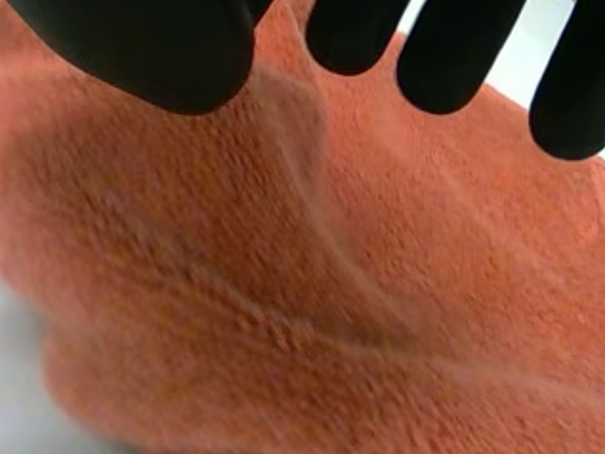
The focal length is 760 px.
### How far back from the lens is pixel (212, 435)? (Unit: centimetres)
15 cm

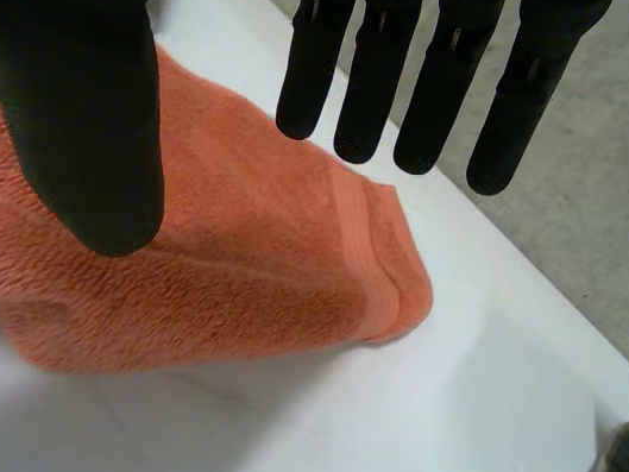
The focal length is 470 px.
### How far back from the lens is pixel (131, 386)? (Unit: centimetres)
17 cm

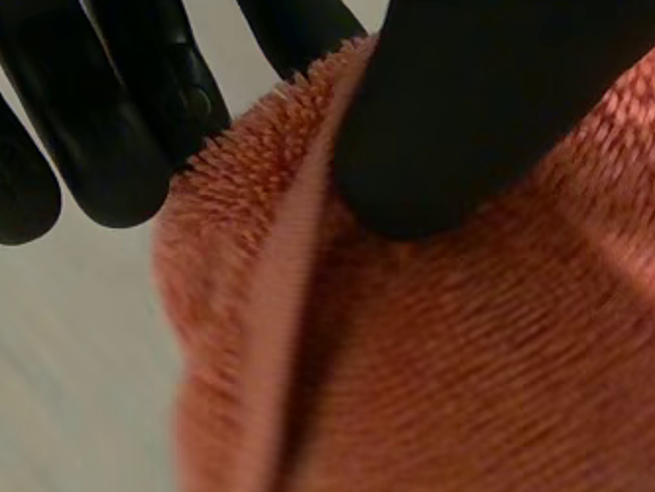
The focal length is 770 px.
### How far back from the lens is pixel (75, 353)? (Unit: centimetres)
55 cm

